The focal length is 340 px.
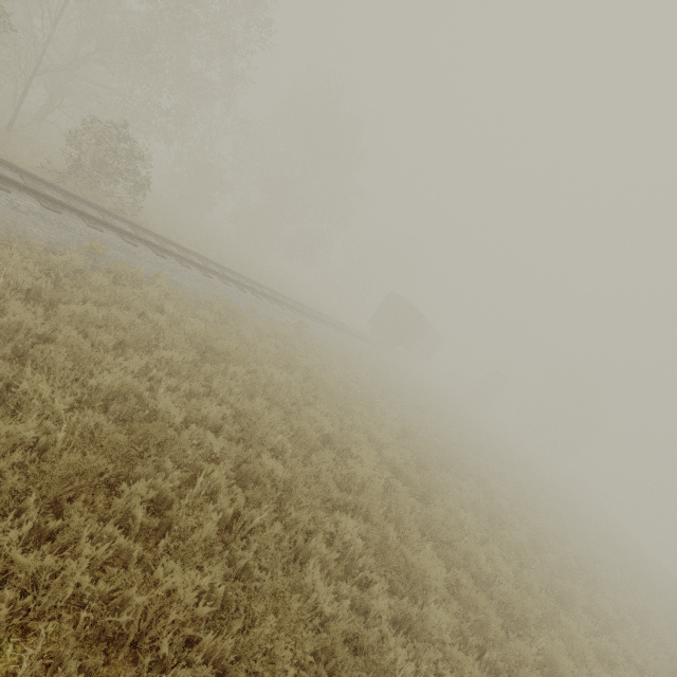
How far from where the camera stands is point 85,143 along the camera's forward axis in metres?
11.9

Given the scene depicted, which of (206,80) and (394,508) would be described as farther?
(206,80)

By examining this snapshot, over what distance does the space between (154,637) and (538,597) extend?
8885 millimetres

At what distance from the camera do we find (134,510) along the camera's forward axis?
359cm

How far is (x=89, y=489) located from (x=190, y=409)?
193cm

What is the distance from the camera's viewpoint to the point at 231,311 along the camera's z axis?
36.9 feet

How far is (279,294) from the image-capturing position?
19.4 m

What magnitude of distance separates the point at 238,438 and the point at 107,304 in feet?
13.2

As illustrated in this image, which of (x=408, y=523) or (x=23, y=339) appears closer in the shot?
(x=23, y=339)

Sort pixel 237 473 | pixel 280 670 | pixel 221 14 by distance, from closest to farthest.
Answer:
pixel 280 670, pixel 237 473, pixel 221 14

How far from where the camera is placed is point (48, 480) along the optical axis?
3.14 meters

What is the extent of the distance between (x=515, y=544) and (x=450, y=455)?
4.01m

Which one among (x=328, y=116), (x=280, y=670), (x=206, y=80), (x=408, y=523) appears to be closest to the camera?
(x=280, y=670)

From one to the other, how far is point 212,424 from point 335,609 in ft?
11.1

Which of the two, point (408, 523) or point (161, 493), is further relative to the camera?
point (408, 523)

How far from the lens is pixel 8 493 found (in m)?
2.91

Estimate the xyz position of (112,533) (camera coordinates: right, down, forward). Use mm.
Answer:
(-2218, 1917, 3324)

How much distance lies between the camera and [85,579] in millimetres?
2535

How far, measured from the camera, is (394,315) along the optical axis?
102ft

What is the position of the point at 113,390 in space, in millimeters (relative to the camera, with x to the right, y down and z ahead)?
(-3390, 790, 5105)
